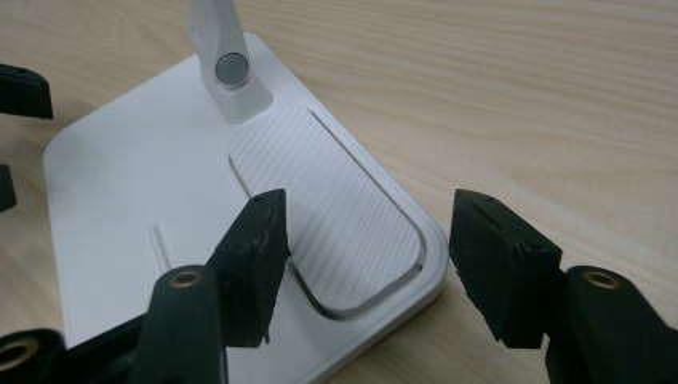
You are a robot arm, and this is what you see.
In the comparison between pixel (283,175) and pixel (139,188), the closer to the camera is pixel (283,175).
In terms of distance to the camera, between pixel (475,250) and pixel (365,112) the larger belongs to pixel (365,112).
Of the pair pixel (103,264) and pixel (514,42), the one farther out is pixel (514,42).
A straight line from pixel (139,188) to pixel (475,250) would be 5.3 inches long.
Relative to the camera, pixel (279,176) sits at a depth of 4.9 inches.
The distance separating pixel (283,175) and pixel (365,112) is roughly 2.4 inches.
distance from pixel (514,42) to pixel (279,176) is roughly 5.5 inches
